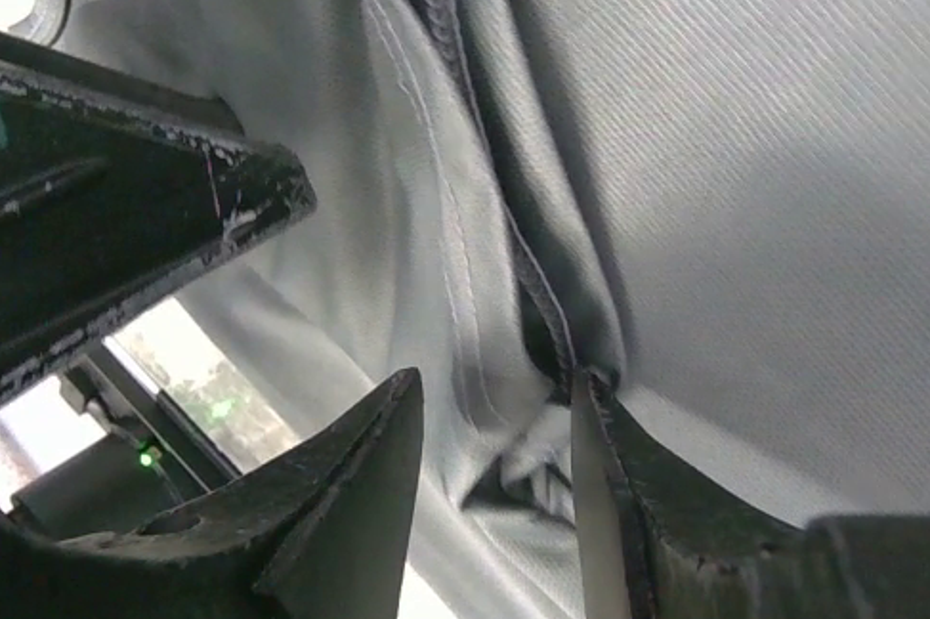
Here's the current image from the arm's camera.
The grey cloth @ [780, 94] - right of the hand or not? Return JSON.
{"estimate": true}

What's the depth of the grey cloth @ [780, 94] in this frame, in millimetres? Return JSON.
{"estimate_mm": 110}

